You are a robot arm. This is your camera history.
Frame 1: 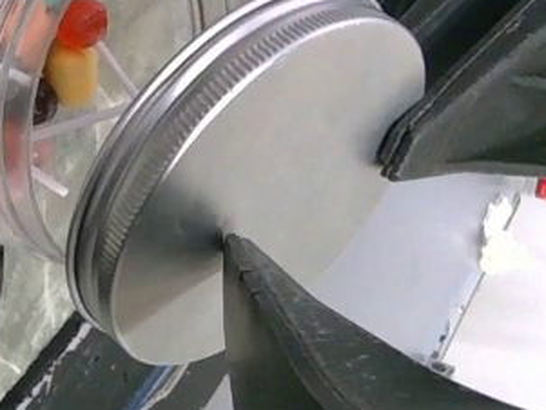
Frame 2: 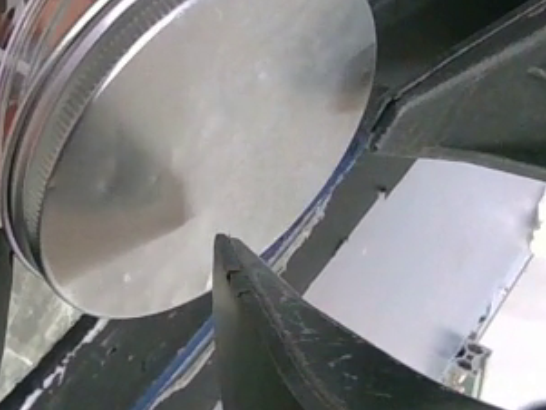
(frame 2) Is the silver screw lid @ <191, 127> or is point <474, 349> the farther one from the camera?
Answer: point <474, 349>
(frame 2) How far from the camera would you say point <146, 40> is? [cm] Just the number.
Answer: 12
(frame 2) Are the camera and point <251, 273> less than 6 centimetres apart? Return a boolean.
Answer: False
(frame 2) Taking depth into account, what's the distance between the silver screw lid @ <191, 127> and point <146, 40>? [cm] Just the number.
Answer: 2
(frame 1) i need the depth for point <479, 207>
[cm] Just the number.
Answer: 84
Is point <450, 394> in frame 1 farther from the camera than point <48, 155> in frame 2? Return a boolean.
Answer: False
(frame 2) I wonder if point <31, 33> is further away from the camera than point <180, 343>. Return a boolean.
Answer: False
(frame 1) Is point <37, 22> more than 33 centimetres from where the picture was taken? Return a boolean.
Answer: False
